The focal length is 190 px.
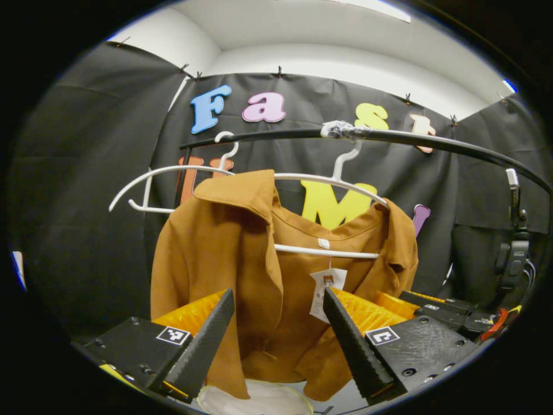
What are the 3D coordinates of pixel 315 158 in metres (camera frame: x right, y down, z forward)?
(0.149, -0.210, 0.656)

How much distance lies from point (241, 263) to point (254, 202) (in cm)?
7.7

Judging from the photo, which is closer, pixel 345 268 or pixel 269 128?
pixel 345 268

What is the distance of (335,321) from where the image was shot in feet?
0.314

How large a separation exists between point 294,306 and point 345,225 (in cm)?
13.7

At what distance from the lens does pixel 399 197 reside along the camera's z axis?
0.596 m

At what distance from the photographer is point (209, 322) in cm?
7.9

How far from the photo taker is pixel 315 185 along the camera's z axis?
650 millimetres

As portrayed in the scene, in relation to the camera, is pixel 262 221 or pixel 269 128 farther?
pixel 269 128

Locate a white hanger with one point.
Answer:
(339, 183)

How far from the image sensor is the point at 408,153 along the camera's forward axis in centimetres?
57.5

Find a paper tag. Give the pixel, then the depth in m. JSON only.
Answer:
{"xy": [317, 306], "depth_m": 0.188}

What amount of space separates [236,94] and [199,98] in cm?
21.4

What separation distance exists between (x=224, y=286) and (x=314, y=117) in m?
0.741

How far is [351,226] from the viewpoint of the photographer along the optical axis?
21.5cm

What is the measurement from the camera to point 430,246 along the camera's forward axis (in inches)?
22.61

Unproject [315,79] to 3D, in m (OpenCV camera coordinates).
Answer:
(0.182, -0.699, 0.652)

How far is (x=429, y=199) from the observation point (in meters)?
0.564

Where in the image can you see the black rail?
(432, 142)

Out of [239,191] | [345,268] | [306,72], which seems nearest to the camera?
[239,191]
